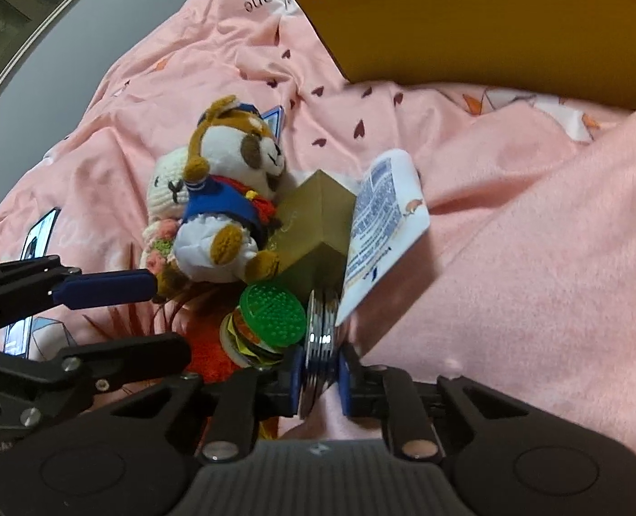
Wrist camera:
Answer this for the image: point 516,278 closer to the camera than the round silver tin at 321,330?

yes

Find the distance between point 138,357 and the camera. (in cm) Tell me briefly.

From the lens, point 138,357 is about 10.9cm away.

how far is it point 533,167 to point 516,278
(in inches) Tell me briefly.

The 3D distance between point 533,167 and point 516,278 comes to 2.6in.

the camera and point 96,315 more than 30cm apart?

no

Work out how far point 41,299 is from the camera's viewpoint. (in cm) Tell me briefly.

In this image, the depth of point 41,299 is roughly 13.6cm.

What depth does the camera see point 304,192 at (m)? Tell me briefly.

Measured from the camera, point 304,192 is 0.189m away.

